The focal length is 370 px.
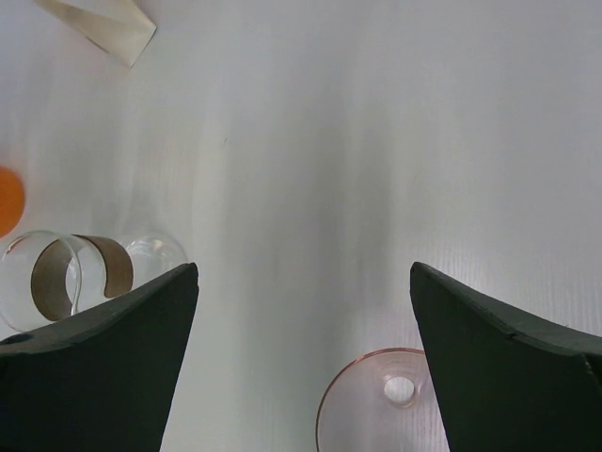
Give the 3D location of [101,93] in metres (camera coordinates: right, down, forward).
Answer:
(-0.234, -0.154, 0.417)

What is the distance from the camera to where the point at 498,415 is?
8.2 cm

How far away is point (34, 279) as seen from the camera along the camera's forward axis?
27.5 centimetres

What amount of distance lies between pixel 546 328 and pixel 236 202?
1.037 ft

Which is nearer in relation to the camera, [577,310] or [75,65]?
[577,310]

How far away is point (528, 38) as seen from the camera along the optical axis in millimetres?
320

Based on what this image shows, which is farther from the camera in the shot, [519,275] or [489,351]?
[519,275]

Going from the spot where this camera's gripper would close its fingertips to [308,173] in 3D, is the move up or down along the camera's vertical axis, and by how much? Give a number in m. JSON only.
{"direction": "up", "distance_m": 0.069}

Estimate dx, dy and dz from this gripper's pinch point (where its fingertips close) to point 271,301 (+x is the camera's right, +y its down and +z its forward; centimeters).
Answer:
(-3.1, 5.3, 20.2)

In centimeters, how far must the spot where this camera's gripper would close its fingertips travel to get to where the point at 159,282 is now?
5.6

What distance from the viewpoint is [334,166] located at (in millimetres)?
349

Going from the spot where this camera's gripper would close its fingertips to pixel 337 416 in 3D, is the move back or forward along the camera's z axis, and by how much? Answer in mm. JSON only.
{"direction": "forward", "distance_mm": 119}

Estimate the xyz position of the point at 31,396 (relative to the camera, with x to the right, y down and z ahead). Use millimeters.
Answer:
(-45, 28, 60)

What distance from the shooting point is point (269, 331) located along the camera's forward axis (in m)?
0.349

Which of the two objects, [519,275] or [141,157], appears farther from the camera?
[141,157]

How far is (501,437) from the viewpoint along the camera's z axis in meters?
0.081

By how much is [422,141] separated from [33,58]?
469 millimetres

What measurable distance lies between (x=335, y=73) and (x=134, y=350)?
1.076 feet

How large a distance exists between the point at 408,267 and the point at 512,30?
0.756ft

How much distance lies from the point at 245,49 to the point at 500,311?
1.226 ft

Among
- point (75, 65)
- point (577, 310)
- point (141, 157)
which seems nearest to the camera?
point (577, 310)

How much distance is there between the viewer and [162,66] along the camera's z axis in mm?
402

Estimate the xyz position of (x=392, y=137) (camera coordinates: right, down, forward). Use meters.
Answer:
(0.081, -0.084, 0.339)

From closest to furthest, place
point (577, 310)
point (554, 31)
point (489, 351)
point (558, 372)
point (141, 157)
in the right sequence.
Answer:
1. point (558, 372)
2. point (489, 351)
3. point (577, 310)
4. point (554, 31)
5. point (141, 157)

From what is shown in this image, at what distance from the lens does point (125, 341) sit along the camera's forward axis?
0.090 metres

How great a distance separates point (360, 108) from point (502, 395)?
12.13 inches

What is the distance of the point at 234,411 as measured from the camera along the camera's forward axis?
0.350m
